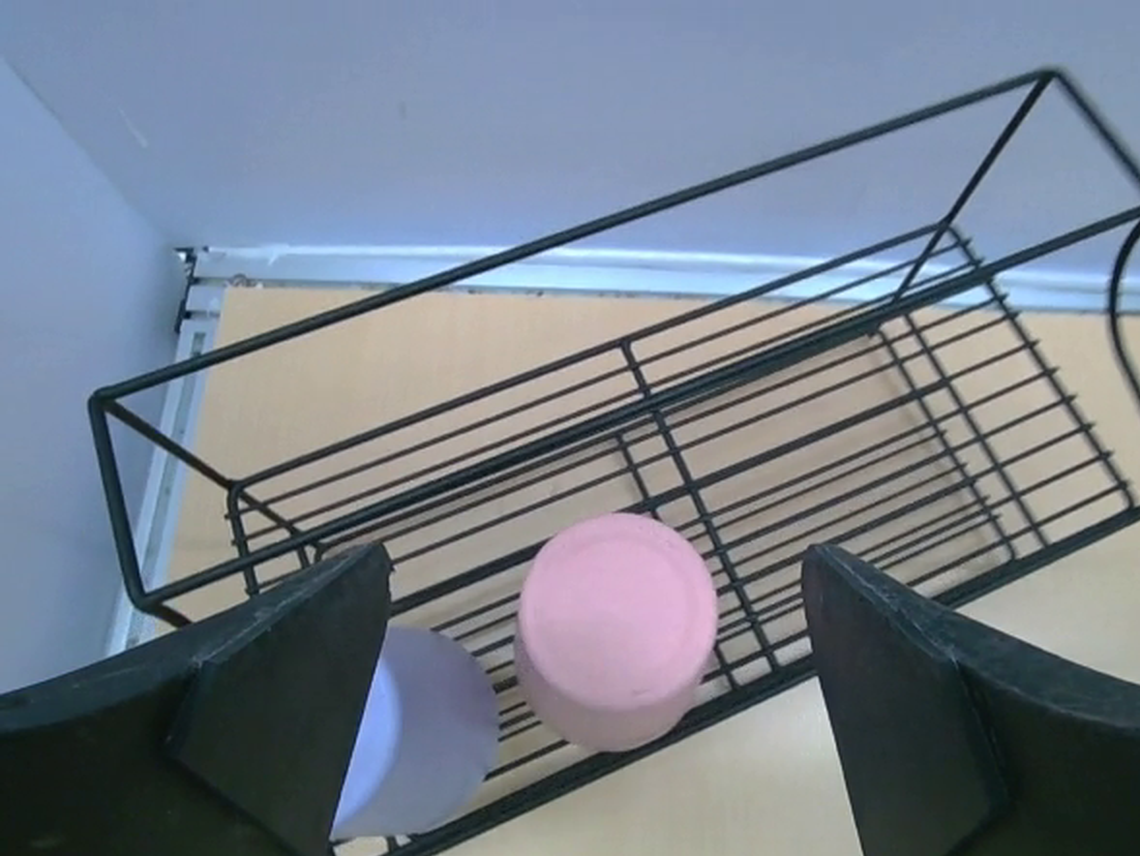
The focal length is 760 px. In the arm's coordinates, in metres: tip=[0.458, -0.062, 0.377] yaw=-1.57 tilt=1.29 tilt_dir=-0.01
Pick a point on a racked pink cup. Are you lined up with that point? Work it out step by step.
Racked pink cup: at (616, 620)
Spot straight below the gripper: (589, 637)
Gap right in the picture ≈ 0.008 m
Gap up in the picture ≈ 0.005 m
Picture right, in the arm's axes = (cos(yaw), sin(yaw)) = (cos(-1.57), sin(-1.57)) = (0.001, -1.000)
Picture up, in the arm's axes = (-sin(yaw), cos(yaw)) = (1.000, 0.001)
Move = gap right × picture right + gap up × picture up = 0.008 × (0.001, -1.000) + 0.005 × (1.000, 0.001) = (0.005, -0.008) m
New position = tip + move = (0.458, -0.062) + (0.005, -0.008) = (0.463, -0.070) m
Distance to move = √(0.005² + (-0.008)²) = 0.009 m
Lined up (within 0.02 m)? 0.009 < 0.02, so yes
